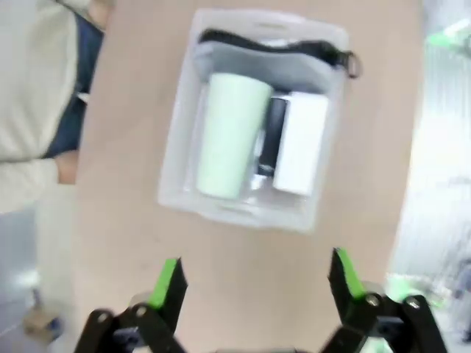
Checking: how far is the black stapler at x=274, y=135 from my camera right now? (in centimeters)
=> around 35.5 cm
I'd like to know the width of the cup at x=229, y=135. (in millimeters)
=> around 72 mm
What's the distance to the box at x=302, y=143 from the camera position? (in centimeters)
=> around 33.6 cm
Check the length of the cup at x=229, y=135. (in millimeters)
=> around 169 mm
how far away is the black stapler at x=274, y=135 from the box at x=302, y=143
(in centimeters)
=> around 4.1 cm
